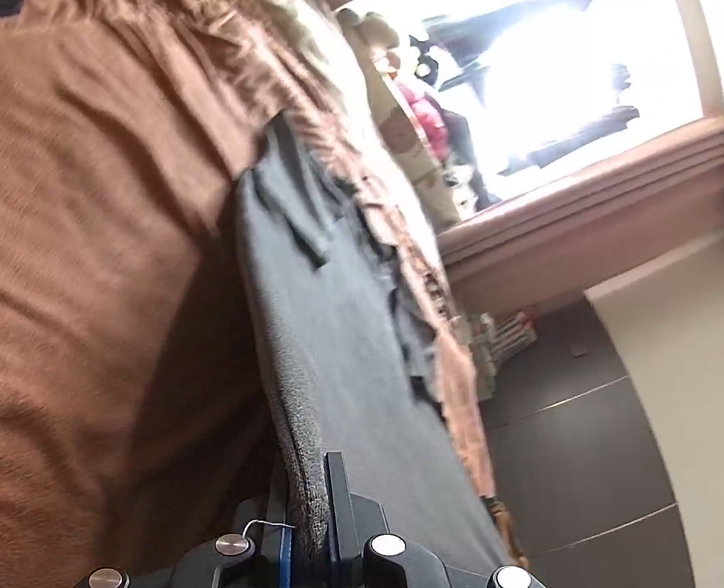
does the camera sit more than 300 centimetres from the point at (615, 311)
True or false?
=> false
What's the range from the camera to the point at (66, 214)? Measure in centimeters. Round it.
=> approx. 19 centimetres
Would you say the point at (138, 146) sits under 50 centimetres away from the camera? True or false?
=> true
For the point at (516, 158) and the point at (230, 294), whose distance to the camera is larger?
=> the point at (516, 158)
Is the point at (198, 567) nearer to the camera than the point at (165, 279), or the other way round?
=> the point at (198, 567)
